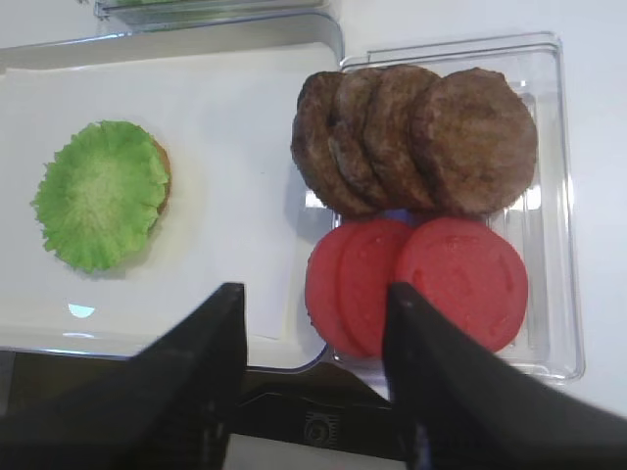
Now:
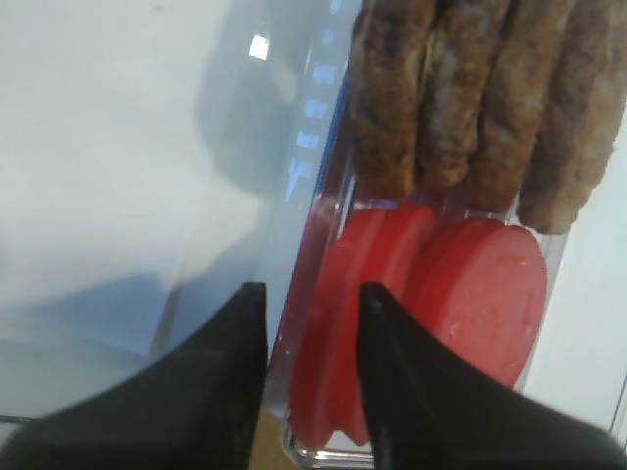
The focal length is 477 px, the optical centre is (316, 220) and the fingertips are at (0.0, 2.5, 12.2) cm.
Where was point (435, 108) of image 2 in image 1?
[339, 164]
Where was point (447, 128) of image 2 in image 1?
[347, 171]
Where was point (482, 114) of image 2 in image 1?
[370, 161]
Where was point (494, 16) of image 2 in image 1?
[347, 121]
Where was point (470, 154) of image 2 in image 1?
[369, 179]
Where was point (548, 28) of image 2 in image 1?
[379, 116]
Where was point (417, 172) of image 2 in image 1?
[359, 198]
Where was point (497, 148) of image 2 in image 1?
[382, 173]
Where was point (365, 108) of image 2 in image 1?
[304, 173]
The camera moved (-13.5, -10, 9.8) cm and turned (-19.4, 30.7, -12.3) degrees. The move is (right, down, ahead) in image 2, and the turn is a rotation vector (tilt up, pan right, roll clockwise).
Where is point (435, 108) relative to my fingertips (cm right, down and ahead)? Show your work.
Same point in image 1: (339, 164)
Lens distortion: small
With the camera's turn undone = (339, 164) rotated by (19.4, -30.7, 12.3) degrees = (85, -61)
Disparity in x = 85 - 435 = -350 px
Pixels from centre = 85 - 316 = -231 px
Depth = (focal length * move right - pixels from centre * move ahead) / disparity = (477 * (-13.5) - (-231) * 9.8) / (-350) = (-6439.5 - (-2263.8)) / (-350) = -4175.7 / (-350) = 11.9 cm
Right of the camera = (x - centre x) * depth / focal length = (435 - 316) * 11.9 / 477 = 3.0 cm
Down from the camera = (y - centre y) * depth / focal length = (108 - 220) * 11.9 / 477 = -2.8 cm
Offset = (right, down, depth) - fingertips = (3.0, -2.8, 11.9) - (0.0, 2.5, 12.2) = (3.0, -5.3, -0.3) cm
Between the fingers? no
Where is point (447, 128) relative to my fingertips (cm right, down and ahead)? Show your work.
Same point in image 1: (347, 171)
Lens distortion: small
With the camera's turn undone = (347, 171) rotated by (19.4, -30.7, 12.3) degrees = (95, -48)
Disparity in x = 95 - 447 = -352 px
Pixels from centre = 95 - 316 = -221 px
Depth = (focal length * move right - pixels from centre * move ahead) / disparity = (477 * (-13.5) - (-221) * 9.8) / (-352) = (-6439.5 - (-2165.8)) / (-352) = -4273.7 / (-352) = 12.1 cm
Right of the camera = (x - centre x) * depth / focal length = (447 - 316) * 12.1 / 477 = 3.3 cm
Down from the camera = (y - centre y) * depth / focal length = (128 - 220) * 12.1 / 477 = -2.3 cm
Offset = (right, down, depth) - fingertips = (3.3, -2.3, 12.1) - (0.0, 2.5, 12.2) = (3.3, -4.8, -0.1) cm
Between the fingers? no
